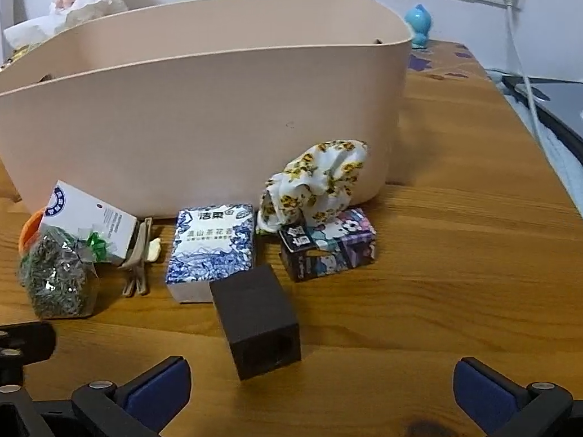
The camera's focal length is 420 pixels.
Should the operator aim the camera further left or right to push the large beige bin at (x=196, y=105) out of the frame sooner? Format: JSON
=> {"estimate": "right"}
To centre the blue figurine in a zoomed-in view, which direction should the image itself be dragged, left or right? Format: JSON
=> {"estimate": "left"}
Suppose a coordinate system puts the floral scrunchie at a lower x than the blue figurine. Toward which image side, left or right, does x increase? Format: JSON
=> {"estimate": "right"}
